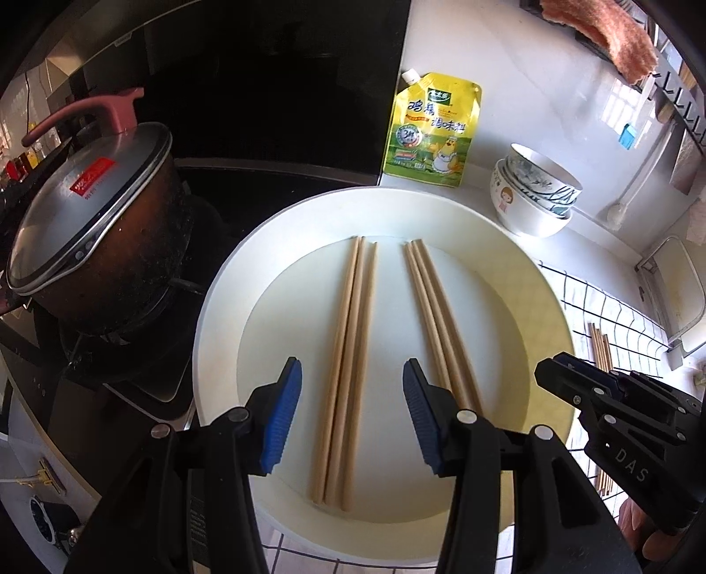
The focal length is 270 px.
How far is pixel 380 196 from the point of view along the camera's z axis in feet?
0.783

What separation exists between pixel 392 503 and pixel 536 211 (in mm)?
351

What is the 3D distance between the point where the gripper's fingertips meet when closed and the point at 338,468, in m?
0.093

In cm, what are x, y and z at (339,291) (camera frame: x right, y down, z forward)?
(-1.1, -0.4, 23.9)

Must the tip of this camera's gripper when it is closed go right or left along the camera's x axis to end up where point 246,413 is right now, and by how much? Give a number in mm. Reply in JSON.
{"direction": "left", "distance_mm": 33}

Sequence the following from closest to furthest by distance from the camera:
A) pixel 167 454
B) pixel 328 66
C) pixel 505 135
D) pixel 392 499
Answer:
1. pixel 167 454
2. pixel 392 499
3. pixel 328 66
4. pixel 505 135

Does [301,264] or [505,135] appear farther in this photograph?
[505,135]

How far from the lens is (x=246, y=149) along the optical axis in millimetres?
352

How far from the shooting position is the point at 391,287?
0.806 feet

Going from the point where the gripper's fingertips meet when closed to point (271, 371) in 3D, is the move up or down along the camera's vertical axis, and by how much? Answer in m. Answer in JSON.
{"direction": "down", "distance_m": 0.023}

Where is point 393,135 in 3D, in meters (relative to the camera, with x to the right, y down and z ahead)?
(0.061, -0.235, 0.343)

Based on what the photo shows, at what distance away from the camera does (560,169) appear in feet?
0.934

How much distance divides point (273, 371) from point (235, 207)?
0.236 meters

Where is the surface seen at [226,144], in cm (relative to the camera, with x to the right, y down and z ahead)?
(-19.9, -24.0, 34.5)

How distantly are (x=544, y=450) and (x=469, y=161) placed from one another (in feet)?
1.402

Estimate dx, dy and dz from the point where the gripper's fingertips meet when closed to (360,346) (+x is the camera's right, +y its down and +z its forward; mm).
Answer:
(7, 6, 83)

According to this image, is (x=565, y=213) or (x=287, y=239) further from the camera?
(x=565, y=213)

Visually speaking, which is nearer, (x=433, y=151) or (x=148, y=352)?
(x=148, y=352)

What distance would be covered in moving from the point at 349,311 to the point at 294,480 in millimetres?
144

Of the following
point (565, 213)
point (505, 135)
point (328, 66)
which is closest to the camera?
point (328, 66)

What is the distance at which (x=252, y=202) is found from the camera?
0.331m

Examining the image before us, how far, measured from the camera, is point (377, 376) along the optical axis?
0.204m

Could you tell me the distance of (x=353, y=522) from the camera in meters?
0.140

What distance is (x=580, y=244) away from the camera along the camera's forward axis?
1.234 feet

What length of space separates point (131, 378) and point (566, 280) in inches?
21.05

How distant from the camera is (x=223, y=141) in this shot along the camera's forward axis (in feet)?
1.121

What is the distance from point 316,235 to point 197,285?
116 millimetres
